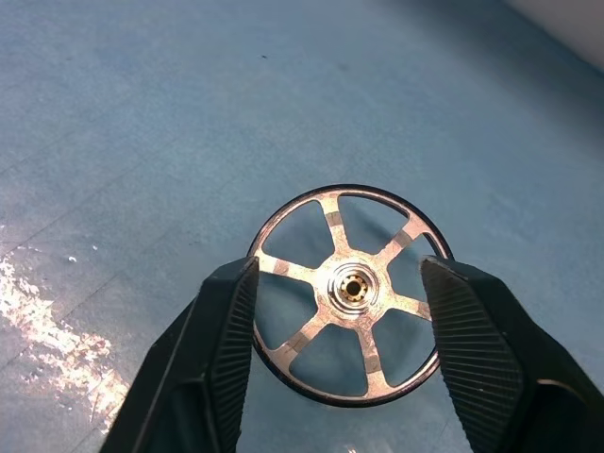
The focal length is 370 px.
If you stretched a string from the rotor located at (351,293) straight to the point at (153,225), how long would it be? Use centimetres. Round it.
A string stretched from the rotor located at (351,293) to the point at (153,225) would measure 10 centimetres.
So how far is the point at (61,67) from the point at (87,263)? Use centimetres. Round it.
Straight-line distance, the point at (61,67) to the point at (87,263): 11 centimetres.
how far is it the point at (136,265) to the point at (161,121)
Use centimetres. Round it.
The segment joining the point at (136,265) and the point at (161,121) has a length of 8 centimetres.
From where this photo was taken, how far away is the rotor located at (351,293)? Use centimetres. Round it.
The distance from the camera to the rotor located at (351,293) comes out to 13 centimetres.
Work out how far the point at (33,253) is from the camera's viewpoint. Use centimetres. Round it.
Judging by eye, the point at (33,253) is 15 centimetres from the camera.
